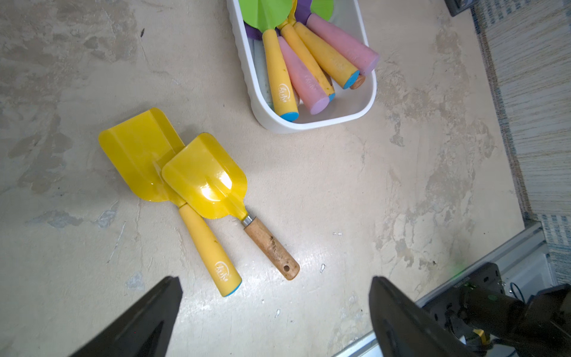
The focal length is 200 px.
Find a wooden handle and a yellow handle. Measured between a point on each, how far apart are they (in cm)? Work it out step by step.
Wooden handle: pixel (272, 248), depth ~ 23.3 cm
Yellow handle: pixel (221, 268), depth ~ 20.9 cm
Gap across the image ~ 5.5 cm
Depth gap = 23.3 - 20.9 = 2.4 cm
Straight-line distance = sqrt(gap across the image**2 + depth gap**2) = sqrt(5.5**2 + 2.4**2) = 6.0 cm
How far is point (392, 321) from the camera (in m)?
0.083
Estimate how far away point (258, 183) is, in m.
0.261
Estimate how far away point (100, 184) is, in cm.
20.6
